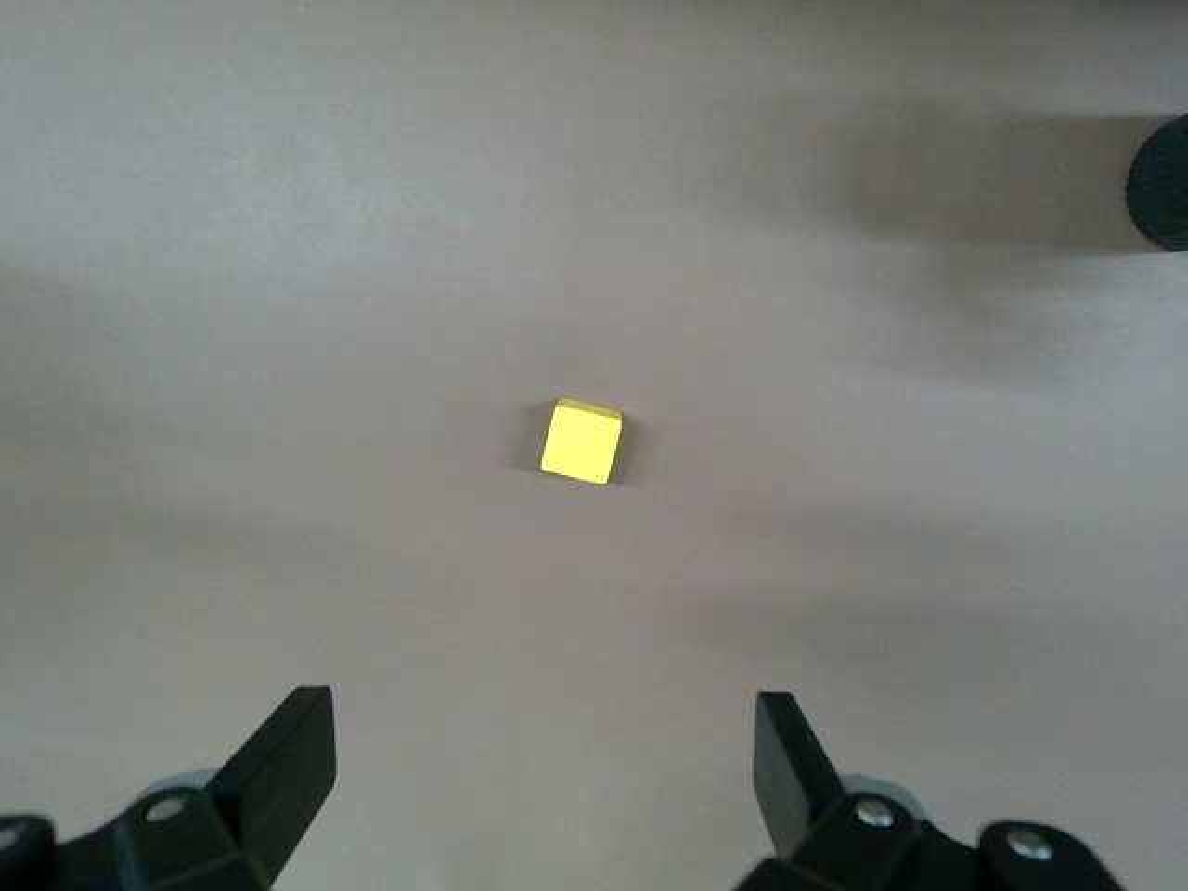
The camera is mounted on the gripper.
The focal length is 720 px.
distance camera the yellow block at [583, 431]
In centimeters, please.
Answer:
around 52.0cm
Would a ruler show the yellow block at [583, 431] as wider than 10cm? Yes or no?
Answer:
no
